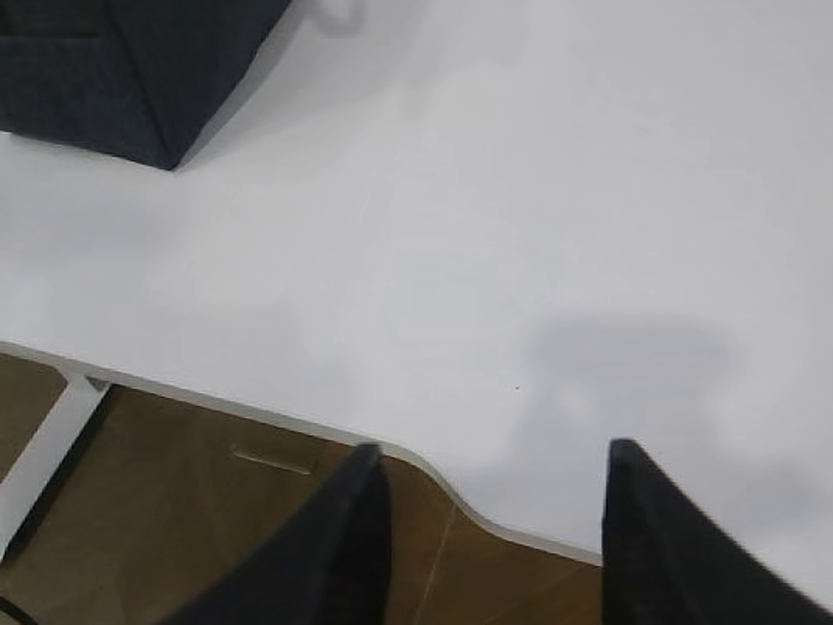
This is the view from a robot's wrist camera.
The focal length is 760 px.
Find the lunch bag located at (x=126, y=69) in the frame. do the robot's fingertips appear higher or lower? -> Lower.
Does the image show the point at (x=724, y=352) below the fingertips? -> No.
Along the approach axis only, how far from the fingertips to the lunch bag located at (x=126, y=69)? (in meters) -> 0.317 m.
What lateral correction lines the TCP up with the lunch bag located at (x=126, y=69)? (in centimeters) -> 18.0 cm left.
